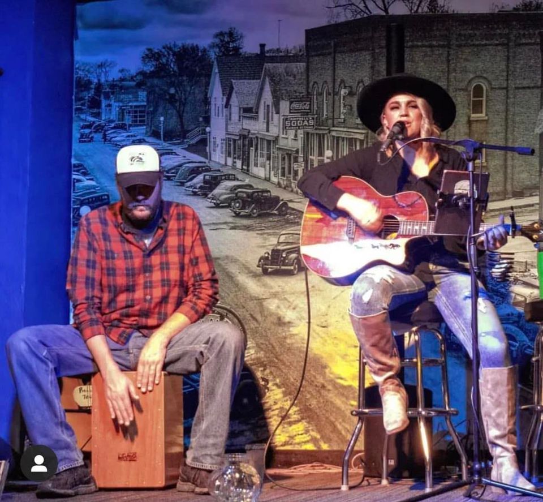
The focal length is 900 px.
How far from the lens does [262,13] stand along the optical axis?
5.33 metres

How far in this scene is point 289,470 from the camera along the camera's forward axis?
16.1 ft

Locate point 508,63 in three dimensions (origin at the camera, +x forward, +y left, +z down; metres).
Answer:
(5.18, -1.36, -1.07)

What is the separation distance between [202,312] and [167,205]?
22.9 inches

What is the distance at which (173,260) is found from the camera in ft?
14.2

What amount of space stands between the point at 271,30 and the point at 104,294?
6.57ft

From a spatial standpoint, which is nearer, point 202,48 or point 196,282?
point 196,282

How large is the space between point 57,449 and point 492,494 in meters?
1.82

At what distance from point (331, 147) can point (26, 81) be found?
1754mm

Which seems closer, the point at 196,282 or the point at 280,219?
the point at 196,282

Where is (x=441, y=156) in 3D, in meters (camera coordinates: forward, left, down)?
(4.44, -0.84, -0.46)

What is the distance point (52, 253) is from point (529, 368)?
106 inches

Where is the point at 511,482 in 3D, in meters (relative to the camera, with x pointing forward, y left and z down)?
(3.68, -0.98, 0.94)

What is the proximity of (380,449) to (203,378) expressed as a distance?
1.06 metres

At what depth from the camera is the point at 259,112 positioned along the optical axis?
5504 millimetres

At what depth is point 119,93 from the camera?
5402 millimetres

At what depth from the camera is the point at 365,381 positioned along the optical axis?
464 cm

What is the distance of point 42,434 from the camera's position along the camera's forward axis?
3881mm

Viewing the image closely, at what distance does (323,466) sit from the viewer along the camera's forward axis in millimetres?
4957

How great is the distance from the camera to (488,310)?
12.9ft

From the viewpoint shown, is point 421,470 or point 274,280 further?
point 274,280
